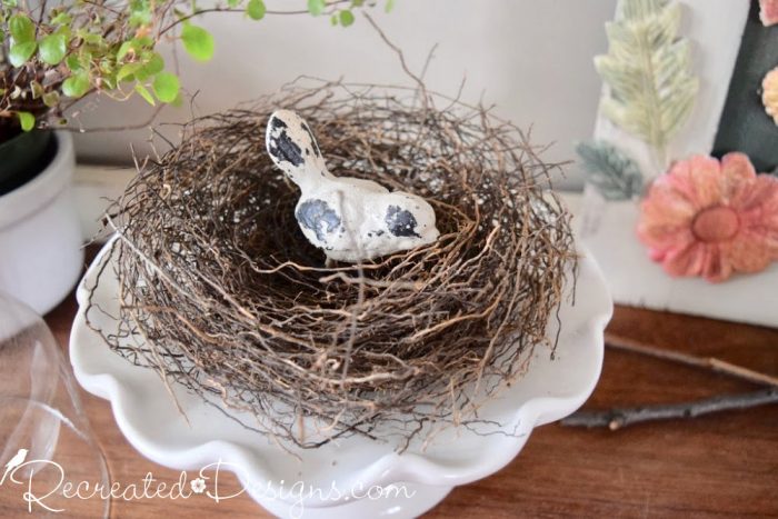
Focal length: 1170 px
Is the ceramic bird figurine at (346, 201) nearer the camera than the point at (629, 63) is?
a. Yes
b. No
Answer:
a
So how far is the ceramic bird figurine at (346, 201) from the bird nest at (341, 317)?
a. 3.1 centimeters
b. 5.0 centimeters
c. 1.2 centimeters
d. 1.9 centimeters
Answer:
b
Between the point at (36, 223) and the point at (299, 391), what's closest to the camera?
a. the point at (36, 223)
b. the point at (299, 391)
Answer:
b
